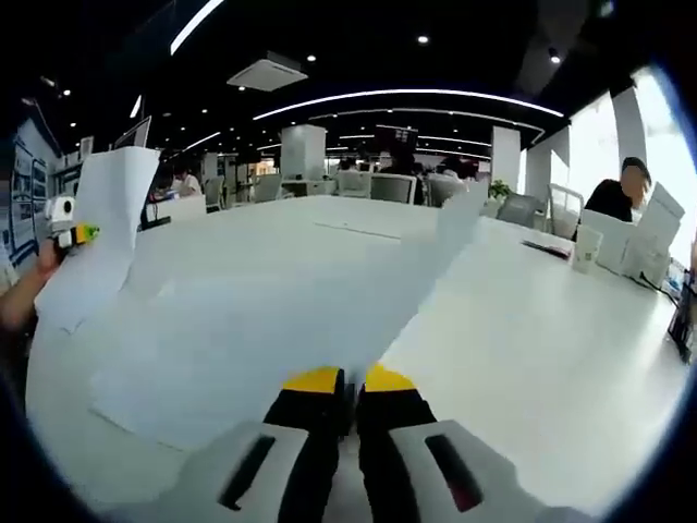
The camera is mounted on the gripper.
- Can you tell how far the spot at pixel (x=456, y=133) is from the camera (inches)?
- Close to 190.9in.
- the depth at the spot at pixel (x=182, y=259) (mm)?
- It's about 287mm away.
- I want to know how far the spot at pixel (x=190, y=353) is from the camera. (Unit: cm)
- It's about 12.4cm away.
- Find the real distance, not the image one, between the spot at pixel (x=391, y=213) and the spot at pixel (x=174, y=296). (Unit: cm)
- I'd say 62.6cm.
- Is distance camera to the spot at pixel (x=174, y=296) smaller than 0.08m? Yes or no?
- no
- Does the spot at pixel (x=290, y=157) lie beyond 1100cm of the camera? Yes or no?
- no
